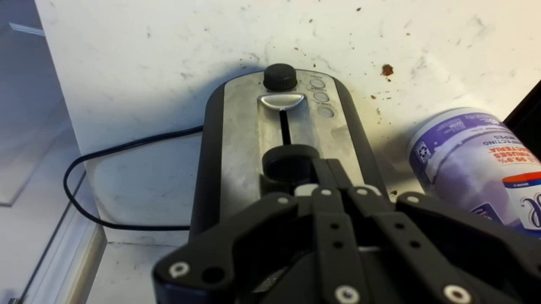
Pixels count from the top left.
The physical width of the round black knob at <279, 74> comes out to 27 mm.
The round black knob at <279, 74> lies at roughly 254 mm from the camera.
